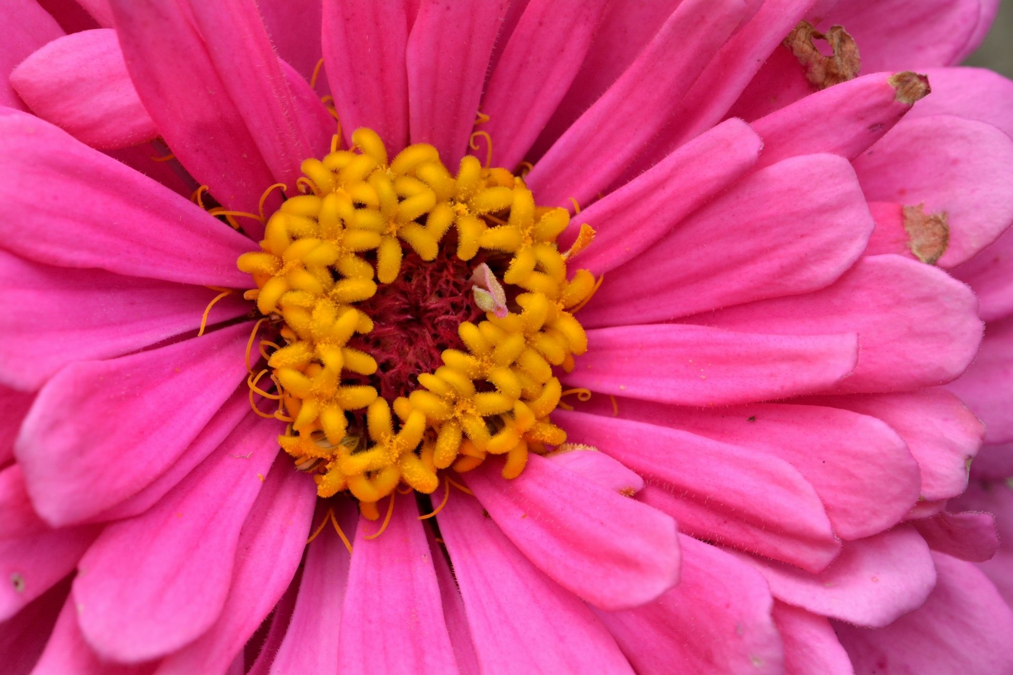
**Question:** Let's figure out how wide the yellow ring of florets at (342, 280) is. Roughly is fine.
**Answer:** To grasp the yellow ring of florets at (342, 280), the gripper must open about 26 millimetres.

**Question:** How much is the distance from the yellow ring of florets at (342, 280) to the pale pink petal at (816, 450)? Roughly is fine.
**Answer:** The vector from the yellow ring of florets at (342, 280) to the pale pink petal at (816, 450) has a length of 35 millimetres.

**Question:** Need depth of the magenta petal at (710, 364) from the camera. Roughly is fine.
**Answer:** Measured from the camera, the magenta petal at (710, 364) is 97 millimetres away.

